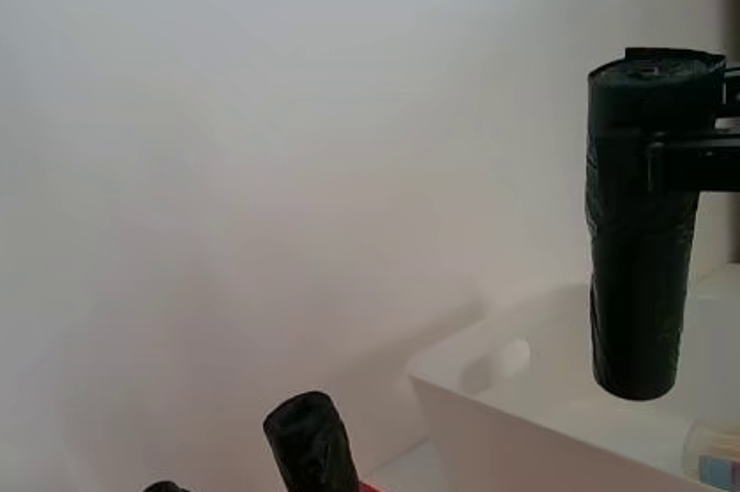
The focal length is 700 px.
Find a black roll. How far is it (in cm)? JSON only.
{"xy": [659, 90], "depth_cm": 25.6}
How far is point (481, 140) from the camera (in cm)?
63.1
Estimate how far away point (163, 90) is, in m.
0.490
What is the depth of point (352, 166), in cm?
57.3
